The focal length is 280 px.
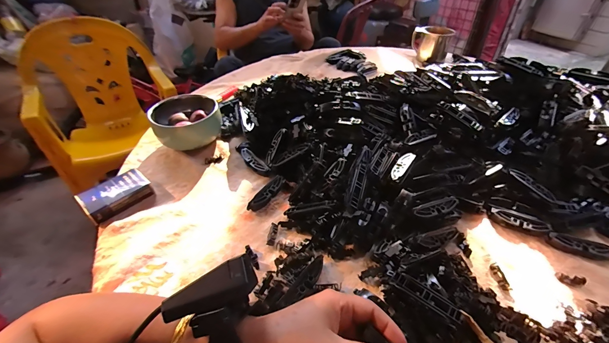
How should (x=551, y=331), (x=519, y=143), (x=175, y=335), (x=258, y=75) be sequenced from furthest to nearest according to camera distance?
(x=258, y=75), (x=519, y=143), (x=551, y=331), (x=175, y=335)

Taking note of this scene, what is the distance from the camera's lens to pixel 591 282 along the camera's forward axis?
1.147 ft

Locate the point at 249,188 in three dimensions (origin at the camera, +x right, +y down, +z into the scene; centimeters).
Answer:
(-9.0, 2.8, 45.8)

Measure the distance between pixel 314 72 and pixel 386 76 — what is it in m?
0.26

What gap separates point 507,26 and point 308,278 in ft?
9.23

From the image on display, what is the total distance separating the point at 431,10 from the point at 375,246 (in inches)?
76.47

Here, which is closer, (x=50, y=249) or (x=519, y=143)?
(x=519, y=143)

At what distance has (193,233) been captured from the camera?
39.1cm

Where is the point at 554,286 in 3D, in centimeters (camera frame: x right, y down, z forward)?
(30.1, 13.8, 33.8)

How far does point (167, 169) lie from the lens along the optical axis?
48.8 centimetres

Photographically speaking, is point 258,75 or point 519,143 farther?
point 258,75

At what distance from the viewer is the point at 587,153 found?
1.472ft

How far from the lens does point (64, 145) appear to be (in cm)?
113.2

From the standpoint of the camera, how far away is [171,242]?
14.94 inches

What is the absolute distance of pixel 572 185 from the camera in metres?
0.43

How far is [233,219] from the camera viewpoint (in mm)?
409

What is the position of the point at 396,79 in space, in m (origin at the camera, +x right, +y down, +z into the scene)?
(0.189, -0.189, 0.579)

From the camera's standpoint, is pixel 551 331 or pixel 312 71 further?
pixel 312 71

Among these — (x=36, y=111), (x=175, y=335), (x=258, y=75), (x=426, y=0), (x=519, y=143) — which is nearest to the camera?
(x=175, y=335)

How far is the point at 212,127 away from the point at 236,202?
16.5 centimetres

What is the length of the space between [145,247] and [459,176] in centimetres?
46.8

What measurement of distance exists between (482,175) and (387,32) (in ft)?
6.50

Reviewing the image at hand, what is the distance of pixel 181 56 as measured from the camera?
1.87m
